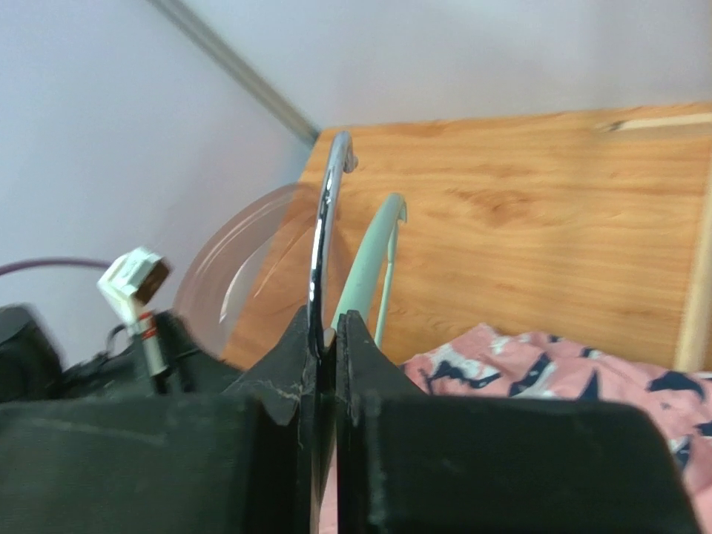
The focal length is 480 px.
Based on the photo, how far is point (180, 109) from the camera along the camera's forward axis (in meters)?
0.79

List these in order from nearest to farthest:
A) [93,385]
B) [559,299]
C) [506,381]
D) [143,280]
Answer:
[93,385], [143,280], [506,381], [559,299]

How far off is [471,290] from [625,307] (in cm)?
17.7

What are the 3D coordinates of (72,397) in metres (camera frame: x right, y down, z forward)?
(-0.218, 0.100, 0.355)

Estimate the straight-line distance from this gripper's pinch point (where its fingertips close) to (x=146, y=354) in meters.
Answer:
0.27

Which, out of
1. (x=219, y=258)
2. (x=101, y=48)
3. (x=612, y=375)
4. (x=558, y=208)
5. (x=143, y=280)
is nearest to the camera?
(x=143, y=280)

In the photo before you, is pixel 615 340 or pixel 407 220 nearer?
pixel 615 340

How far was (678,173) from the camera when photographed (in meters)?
0.54

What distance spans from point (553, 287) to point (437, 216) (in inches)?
8.17

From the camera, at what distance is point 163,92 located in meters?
0.77

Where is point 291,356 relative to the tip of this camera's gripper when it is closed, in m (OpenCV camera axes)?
(-0.007, 0.003, -0.047)

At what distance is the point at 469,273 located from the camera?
2.110 ft

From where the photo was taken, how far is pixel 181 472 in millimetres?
31

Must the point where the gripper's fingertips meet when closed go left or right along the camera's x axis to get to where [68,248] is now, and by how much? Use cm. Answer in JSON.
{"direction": "left", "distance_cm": 42.7}

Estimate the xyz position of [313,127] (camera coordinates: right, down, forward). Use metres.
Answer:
(-0.088, -0.287, 0.975)

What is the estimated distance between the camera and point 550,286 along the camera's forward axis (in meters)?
0.57

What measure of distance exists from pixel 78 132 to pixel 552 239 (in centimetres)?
68.0

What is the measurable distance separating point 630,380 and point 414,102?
0.52 meters

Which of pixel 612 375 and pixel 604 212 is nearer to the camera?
pixel 612 375

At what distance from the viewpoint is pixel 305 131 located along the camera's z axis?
0.97 m

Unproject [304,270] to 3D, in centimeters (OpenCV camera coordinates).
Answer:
(-9.0, 0.6, 82.7)

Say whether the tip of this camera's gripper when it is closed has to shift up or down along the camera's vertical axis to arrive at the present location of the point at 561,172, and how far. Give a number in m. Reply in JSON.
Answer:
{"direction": "up", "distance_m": 0.139}

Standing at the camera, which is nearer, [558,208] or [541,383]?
[541,383]

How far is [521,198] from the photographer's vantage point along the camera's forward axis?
2.116 ft

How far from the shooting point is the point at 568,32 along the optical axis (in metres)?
0.54

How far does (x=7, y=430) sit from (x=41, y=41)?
798 millimetres

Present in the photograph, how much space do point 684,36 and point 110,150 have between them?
0.75m
